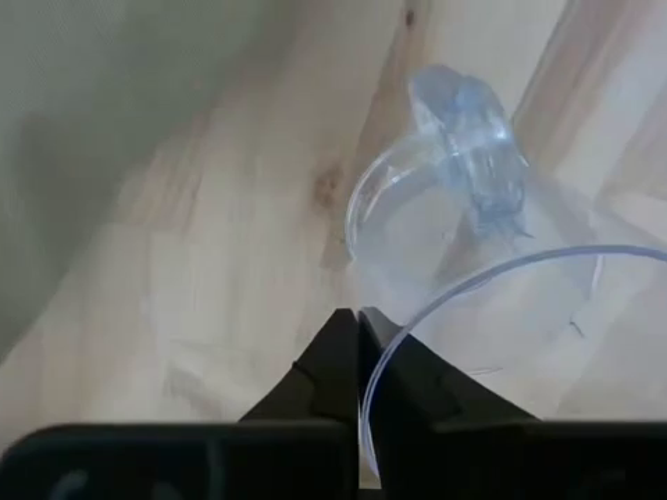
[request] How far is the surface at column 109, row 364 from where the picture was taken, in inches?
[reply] The camera is 7.1in from the surface at column 109, row 364.
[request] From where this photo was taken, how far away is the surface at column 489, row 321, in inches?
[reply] About 7.7in.
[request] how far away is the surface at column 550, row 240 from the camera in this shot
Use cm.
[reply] It's about 17.6cm away.
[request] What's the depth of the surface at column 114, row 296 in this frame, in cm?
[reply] That's 16.6cm.
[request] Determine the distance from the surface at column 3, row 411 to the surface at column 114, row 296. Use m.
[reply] 0.077m
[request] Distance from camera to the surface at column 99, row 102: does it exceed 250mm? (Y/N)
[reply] N
